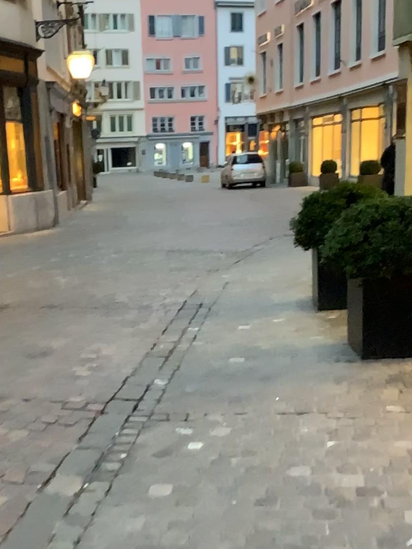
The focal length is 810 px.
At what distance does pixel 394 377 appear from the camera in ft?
15.1

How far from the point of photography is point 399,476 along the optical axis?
3.19 meters

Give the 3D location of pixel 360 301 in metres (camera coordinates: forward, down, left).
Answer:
(5.07, 0.17, -0.95)

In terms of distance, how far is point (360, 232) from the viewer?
5.07 meters

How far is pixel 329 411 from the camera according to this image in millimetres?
4038

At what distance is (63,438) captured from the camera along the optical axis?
148 inches

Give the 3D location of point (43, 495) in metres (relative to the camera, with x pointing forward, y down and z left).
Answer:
(3.10, 0.87, 0.64)

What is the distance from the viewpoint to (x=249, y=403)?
4.23m

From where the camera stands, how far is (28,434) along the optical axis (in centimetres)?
378

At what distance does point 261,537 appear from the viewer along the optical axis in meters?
2.72

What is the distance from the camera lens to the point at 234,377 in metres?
4.74
